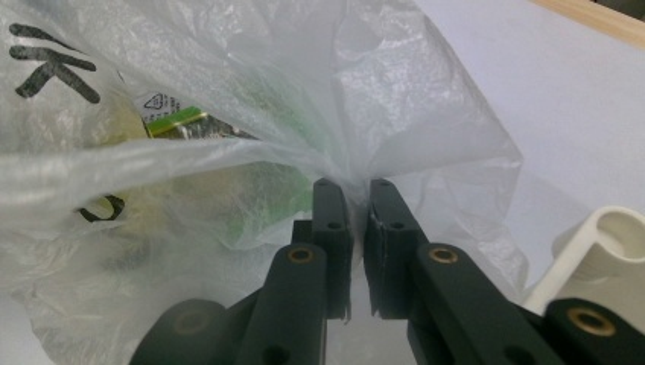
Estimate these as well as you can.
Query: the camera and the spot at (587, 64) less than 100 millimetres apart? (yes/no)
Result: No.
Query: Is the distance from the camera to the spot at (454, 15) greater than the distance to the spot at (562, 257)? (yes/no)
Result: Yes.
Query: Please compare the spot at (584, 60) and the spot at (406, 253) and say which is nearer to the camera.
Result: The spot at (406, 253).
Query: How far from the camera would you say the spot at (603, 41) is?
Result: 260 millimetres.
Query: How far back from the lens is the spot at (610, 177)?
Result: 204 millimetres.
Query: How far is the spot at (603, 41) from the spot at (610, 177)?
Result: 129 millimetres.
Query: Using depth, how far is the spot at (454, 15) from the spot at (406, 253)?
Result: 284 millimetres.
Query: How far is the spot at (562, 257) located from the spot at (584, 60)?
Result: 226 millimetres.
